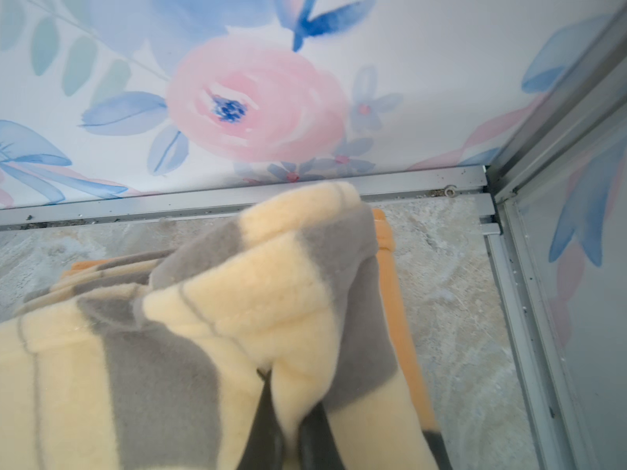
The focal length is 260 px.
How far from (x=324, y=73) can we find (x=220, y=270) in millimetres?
167

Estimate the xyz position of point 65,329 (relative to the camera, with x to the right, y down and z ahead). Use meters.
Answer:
(-0.118, 0.042, 0.118)

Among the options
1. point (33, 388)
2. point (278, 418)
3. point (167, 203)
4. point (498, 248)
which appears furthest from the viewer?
point (167, 203)

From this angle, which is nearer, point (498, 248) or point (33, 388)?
point (33, 388)

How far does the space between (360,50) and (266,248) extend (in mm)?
163

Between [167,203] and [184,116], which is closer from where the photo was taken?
[184,116]

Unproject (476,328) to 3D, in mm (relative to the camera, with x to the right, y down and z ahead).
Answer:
(130, 70, 219)

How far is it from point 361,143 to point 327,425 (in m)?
0.230

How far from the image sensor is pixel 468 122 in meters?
0.238

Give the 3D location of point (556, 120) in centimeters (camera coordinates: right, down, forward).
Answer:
(18.6, -8.2, 21.3)

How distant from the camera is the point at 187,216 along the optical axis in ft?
0.996

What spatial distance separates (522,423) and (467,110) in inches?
8.86

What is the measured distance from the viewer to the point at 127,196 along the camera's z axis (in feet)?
1.031

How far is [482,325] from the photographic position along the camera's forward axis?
0.219 meters

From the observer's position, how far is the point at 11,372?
12.3 centimetres

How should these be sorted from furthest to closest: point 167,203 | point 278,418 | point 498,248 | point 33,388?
point 167,203, point 498,248, point 33,388, point 278,418

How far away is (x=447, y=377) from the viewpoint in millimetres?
212

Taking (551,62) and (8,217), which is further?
(8,217)

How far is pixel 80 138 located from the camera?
231 mm

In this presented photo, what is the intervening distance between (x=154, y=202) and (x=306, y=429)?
1.054 feet

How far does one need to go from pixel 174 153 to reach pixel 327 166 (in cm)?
15.5

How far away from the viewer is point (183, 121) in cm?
22.1

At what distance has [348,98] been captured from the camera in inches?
8.22
